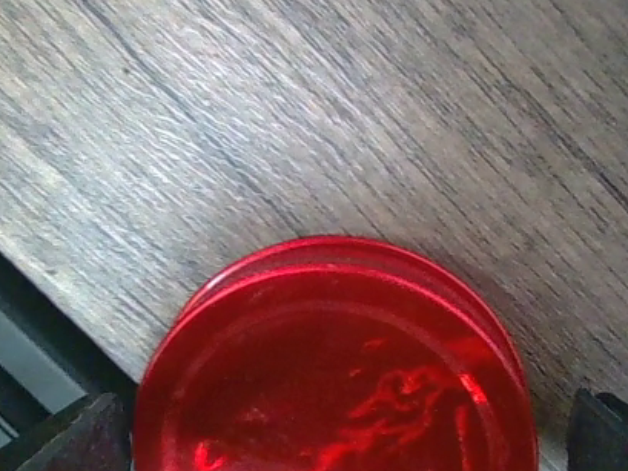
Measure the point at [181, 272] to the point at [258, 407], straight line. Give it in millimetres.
Between the point at [181, 272] and the point at [258, 407], the distance is 27 mm.
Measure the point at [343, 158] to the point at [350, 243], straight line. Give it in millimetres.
Between the point at [343, 158] and the point at [350, 243], the distance is 13 mm.
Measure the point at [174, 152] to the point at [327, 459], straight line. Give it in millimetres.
Between the point at [174, 152] and the point at [327, 459], the distance is 54 mm.
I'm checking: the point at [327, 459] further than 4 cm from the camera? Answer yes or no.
Yes
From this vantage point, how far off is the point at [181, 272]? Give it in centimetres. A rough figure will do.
The point at [181, 272] has a depth from the camera of 10 cm.
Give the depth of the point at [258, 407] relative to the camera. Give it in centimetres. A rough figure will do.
In this image, the depth of the point at [258, 407] is roughly 9 cm.
